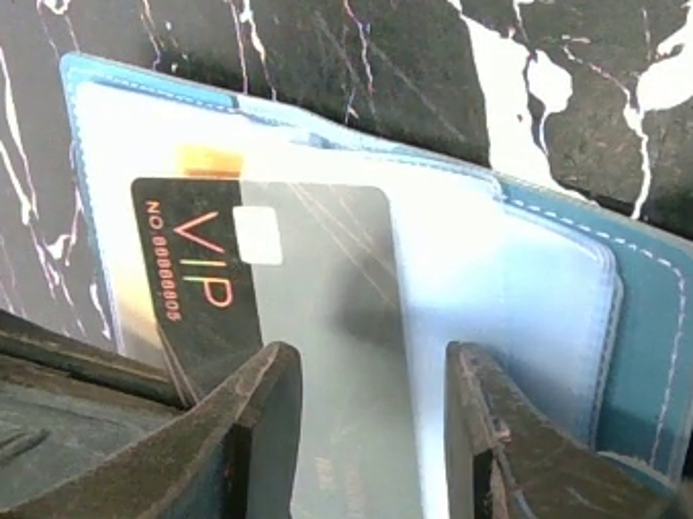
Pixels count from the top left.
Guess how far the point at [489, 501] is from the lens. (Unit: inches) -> Around 3.8in.
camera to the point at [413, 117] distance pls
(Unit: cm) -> It's about 14.7cm away.
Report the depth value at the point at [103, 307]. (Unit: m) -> Somewhere near 0.276m.
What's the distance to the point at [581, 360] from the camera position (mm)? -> 130mm, roughly.
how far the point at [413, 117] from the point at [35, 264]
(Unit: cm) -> Around 19.9cm.
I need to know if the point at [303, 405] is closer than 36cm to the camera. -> yes
